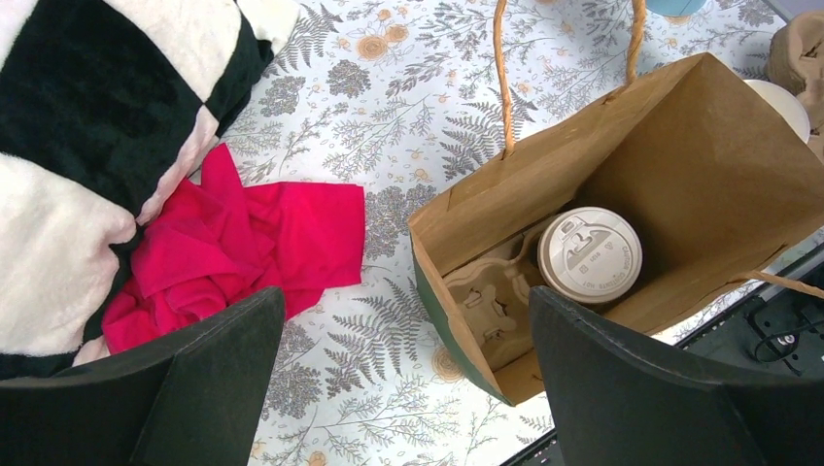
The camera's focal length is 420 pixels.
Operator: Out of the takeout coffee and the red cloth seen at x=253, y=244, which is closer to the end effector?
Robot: takeout coffee
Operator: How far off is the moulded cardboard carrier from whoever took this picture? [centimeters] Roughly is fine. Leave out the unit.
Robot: 44
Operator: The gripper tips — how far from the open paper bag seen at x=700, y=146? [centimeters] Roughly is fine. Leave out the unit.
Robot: 25
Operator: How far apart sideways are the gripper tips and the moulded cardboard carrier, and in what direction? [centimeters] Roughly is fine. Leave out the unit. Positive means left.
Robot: -8
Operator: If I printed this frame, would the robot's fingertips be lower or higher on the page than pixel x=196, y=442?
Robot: higher
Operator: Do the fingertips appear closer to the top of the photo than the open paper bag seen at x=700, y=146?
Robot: no
